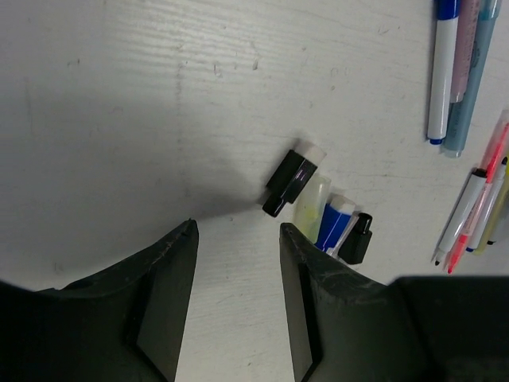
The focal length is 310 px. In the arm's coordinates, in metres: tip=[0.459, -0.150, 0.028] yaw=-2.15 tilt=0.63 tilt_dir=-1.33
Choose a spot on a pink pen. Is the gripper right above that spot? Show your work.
Pink pen: pixel (460, 61)
Where the gripper would land: (228, 218)
Error right in the image ≈ 0.132 m
Error up in the image ≈ 0.072 m
Image right, in the arm's axes = (cos(yaw), sin(yaw)) = (cos(-2.15), sin(-2.15)) = (-0.547, -0.837)
Image up, in the arm's axes = (-sin(yaw), cos(yaw)) = (0.837, -0.547)
Move = error right * image right + error up * image up = 0.132 * (-0.547, -0.837) + 0.072 * (0.837, -0.547) = (-0.012, -0.150) m
Goal = tip + move = (0.459, -0.150) + (-0.012, -0.150) = (0.447, -0.300) m
Length of the move = sqrt((-0.012)^2 + (-0.150)^2) = 0.150 m
Lined up (within 0.02 m)? 0.150 >= 0.02, so no
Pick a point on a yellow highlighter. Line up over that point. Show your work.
Yellow highlighter: pixel (494, 218)
Where the gripper would land: (228, 218)
Error right in the image ≈ 0.243 m
Error up in the image ≈ -0.056 m
Image right, in the arm's axes = (cos(yaw), sin(yaw)) = (cos(-2.15), sin(-2.15)) = (-0.547, -0.837)
Image up, in the arm's axes = (-sin(yaw), cos(yaw)) = (0.837, -0.547)
Move = error right * image right + error up * image up = 0.243 * (-0.547, -0.837) + (-0.056) * (0.837, -0.547) = (-0.180, -0.173) m
Goal = tip + move = (0.459, -0.150) + (-0.180, -0.173) = (0.279, -0.323) m
Length of the move = sqrt((-0.180)^2 + (-0.173)^2) = 0.250 m
Already lined up (within 0.02 m)? 0.250 >= 0.02, so no
